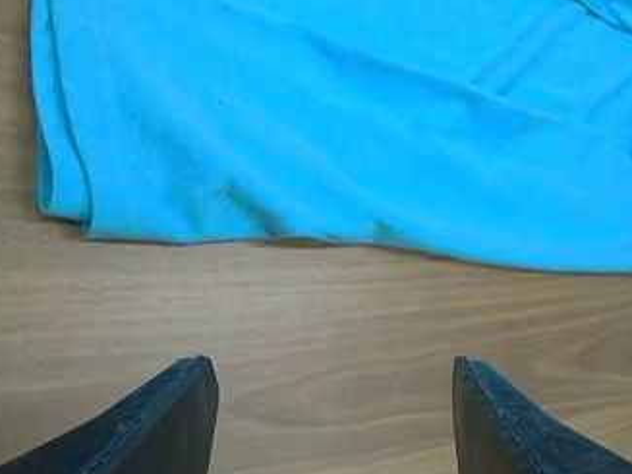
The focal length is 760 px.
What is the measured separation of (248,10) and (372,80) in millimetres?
65

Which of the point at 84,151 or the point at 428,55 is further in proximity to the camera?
the point at 428,55

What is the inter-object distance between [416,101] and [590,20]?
173 mm

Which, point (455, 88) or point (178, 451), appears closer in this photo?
point (178, 451)

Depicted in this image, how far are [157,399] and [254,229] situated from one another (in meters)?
0.184

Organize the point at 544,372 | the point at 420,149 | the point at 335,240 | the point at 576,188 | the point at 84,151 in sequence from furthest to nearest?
the point at 576,188, the point at 544,372, the point at 420,149, the point at 335,240, the point at 84,151

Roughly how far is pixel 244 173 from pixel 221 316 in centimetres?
5.5

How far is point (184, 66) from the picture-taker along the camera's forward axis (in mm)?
298

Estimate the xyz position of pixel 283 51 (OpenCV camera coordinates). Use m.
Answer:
(-0.013, -0.078, 0.327)

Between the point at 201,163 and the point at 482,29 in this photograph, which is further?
the point at 482,29

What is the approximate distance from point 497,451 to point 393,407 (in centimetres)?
23.3

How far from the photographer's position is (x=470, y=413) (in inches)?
5.01

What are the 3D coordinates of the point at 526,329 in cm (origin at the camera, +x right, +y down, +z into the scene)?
(11.1, 4.9, 39.1)

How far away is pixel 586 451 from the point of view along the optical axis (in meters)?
0.091

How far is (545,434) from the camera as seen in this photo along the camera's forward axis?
97 millimetres

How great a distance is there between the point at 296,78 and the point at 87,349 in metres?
0.143

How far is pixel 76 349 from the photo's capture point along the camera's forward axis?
0.260 m

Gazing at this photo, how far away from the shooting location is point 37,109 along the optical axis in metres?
0.262

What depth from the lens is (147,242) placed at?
28.2cm

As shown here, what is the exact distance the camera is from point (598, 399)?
416mm

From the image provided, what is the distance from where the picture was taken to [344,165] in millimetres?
331

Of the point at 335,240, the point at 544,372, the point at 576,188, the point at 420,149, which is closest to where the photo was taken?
the point at 335,240

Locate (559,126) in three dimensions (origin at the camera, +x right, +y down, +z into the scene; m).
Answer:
(0.139, -0.062, 0.427)
